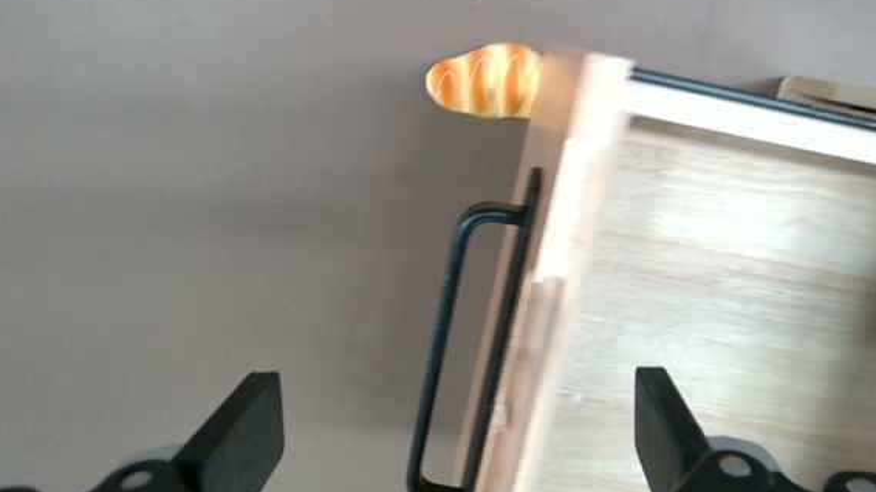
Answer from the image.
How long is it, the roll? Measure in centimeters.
9.4 cm
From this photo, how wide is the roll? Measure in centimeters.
5.8 cm
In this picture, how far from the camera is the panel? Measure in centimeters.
23.5 cm
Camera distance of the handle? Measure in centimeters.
29.8 cm
